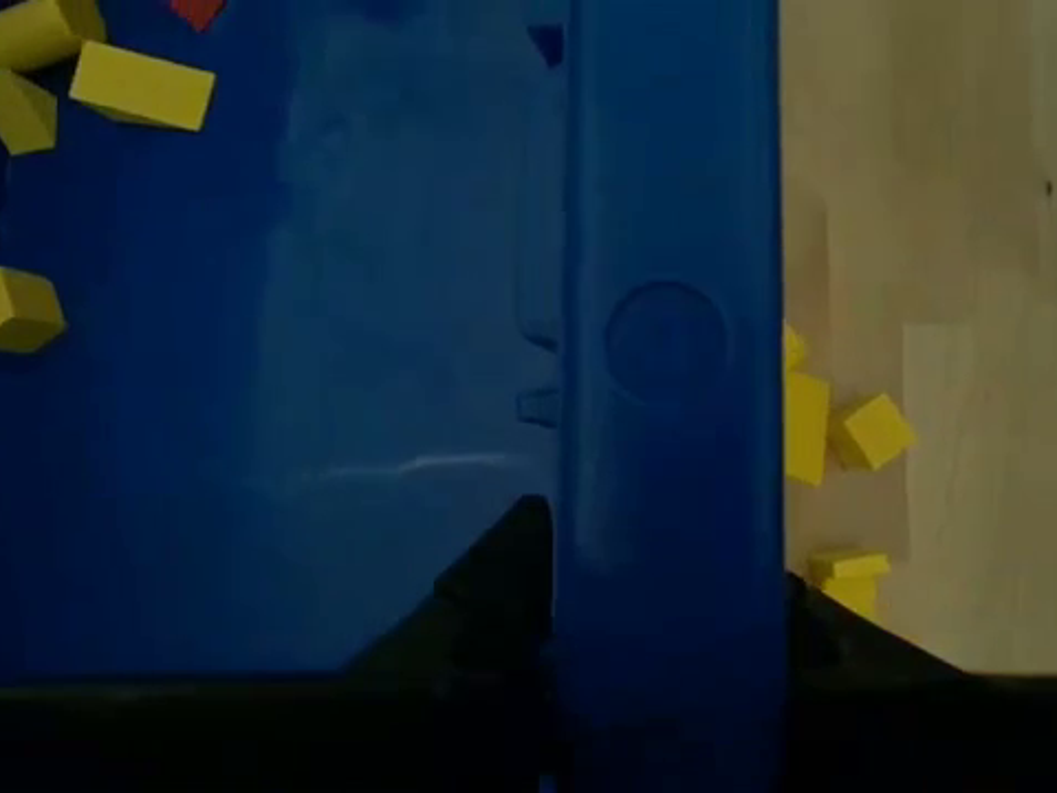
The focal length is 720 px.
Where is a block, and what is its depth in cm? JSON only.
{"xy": [870, 432], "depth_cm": 37.3}
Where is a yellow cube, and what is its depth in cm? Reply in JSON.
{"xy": [807, 388], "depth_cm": 38.9}
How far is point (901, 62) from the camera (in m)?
0.436
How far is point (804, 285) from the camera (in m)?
0.417
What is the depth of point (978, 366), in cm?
41.5
